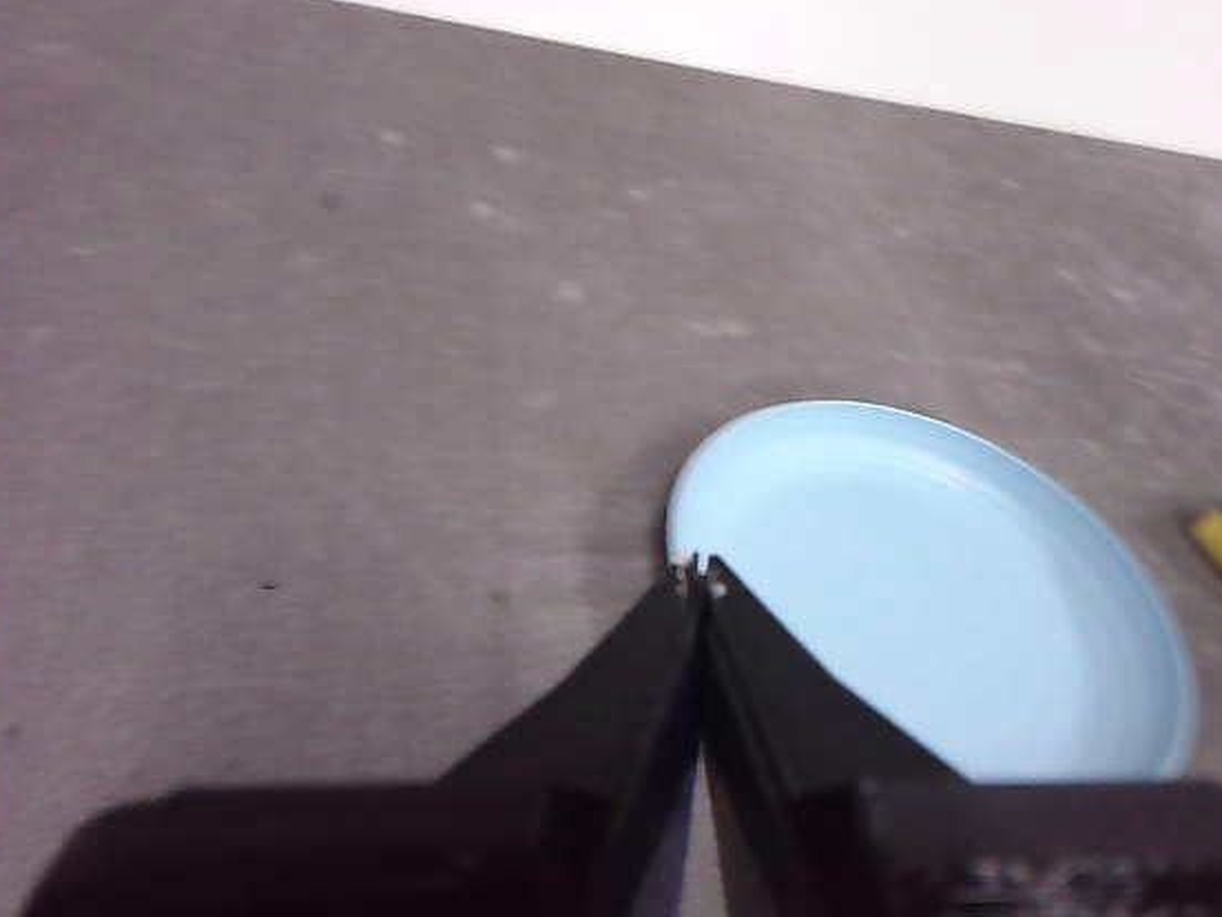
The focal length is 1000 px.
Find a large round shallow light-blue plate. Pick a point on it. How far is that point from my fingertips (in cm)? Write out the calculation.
Where the fingertips would meet: at (706, 629), depth ≈ 12.3 cm
Large round shallow light-blue plate: at (955, 585), depth ≈ 41.2 cm
Forward = object depth − fingertip depth = 41.2 − 12.3 = 28.9 cm
Right of the fingertips ≈ 10.4 cm
Down from the fingertips ≈ 5.2 cm
Distance = √(forward² + right² + down²) = √(28.9² + 10.4² + 5.2²) = 31.2 cm
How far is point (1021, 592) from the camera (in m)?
0.418
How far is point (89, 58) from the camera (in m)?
0.560
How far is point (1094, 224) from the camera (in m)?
0.763
